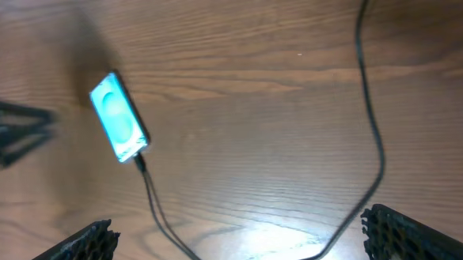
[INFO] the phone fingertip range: 39.2 cm
